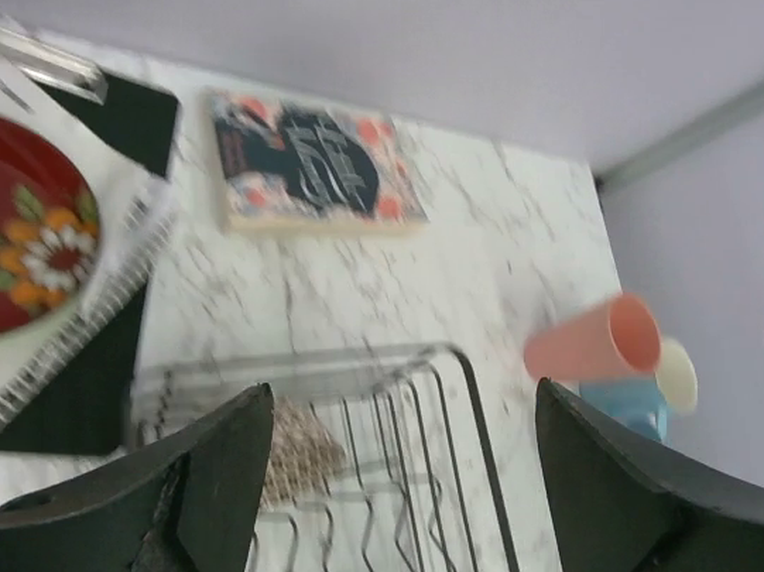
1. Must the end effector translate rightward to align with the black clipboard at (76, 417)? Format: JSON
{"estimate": false}
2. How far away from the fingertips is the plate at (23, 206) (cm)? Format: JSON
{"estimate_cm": 35.2}
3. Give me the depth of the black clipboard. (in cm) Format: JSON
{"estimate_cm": 37.2}
